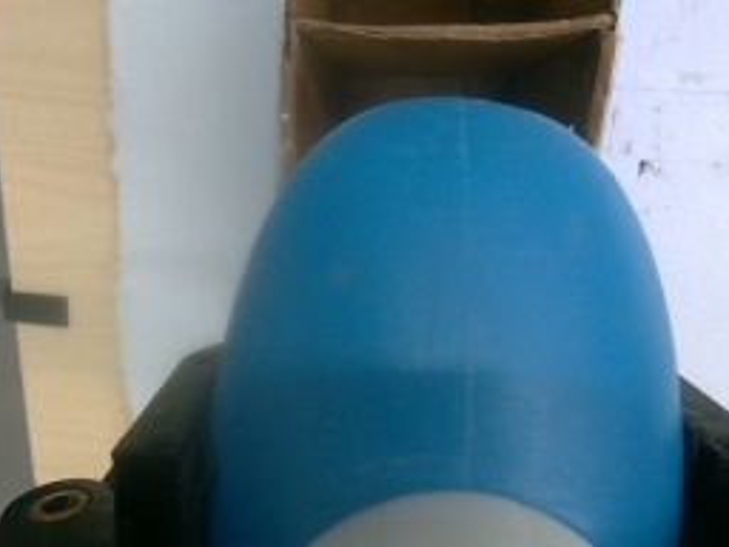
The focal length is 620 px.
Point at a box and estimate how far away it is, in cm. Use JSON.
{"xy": [519, 52], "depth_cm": 20.7}
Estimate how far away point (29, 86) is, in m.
0.374
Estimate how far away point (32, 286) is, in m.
0.411
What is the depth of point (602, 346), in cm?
7.3
